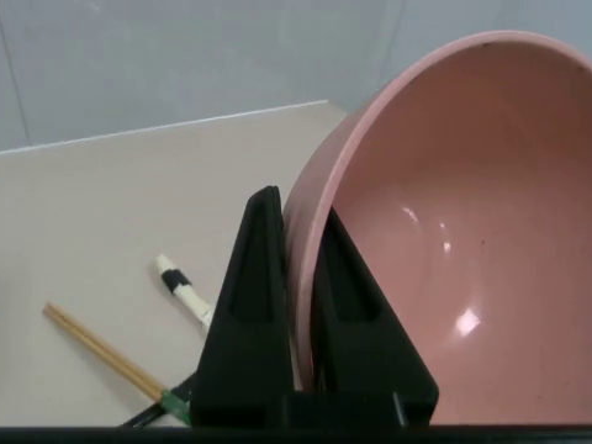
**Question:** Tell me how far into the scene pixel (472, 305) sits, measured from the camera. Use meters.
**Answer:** I'd estimate 0.175 m.

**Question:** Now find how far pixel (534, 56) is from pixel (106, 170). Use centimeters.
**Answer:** The distance is about 60.6 cm.

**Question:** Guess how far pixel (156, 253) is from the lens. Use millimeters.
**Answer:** Depth: 480 mm.

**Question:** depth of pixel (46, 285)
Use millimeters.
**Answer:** Estimated at 411 mm.

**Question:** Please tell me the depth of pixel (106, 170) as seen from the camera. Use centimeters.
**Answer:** That's 60.4 cm.

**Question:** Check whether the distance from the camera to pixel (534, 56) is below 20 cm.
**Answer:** Yes.

